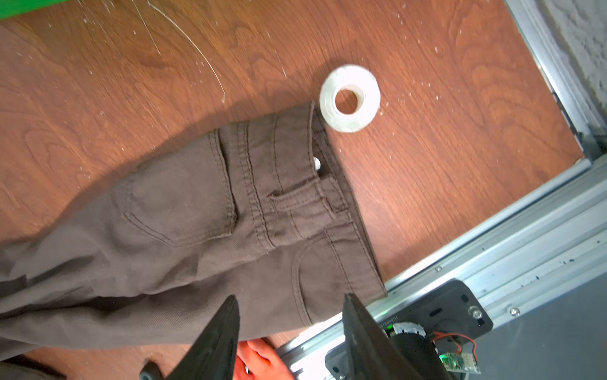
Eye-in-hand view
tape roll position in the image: (349, 98)
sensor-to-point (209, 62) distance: 21.7 cm
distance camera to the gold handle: gold handle not visible
